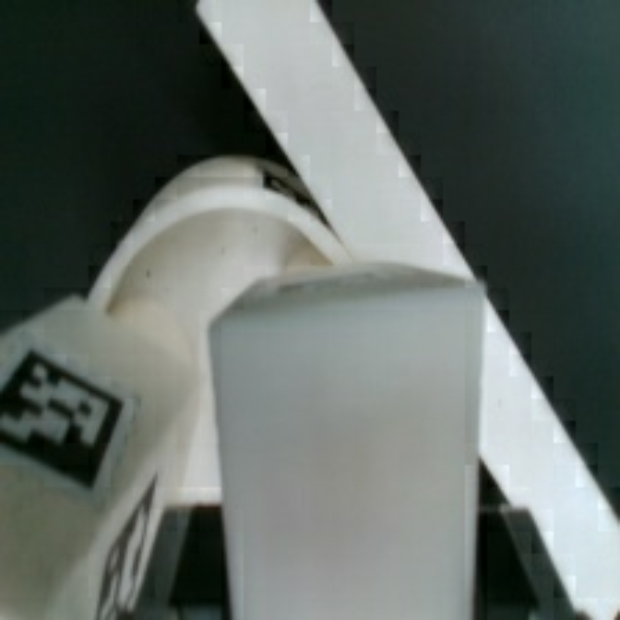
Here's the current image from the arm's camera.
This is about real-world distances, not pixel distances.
Prompt: distance between the spot at (397,211) and the spot at (441,159)?
Response: 0.039 meters

Prompt: Estimate how far the spot at (137,419) lies from the spot at (37,458) in the physical scene.
Response: 0.022 meters

Prompt: Compare the depth of the spot at (441,159) and the spot at (37,458); which is closer to the camera?
Response: the spot at (37,458)

Prompt: What distance is the spot at (397,211) from the camera at?
Response: 0.117 meters

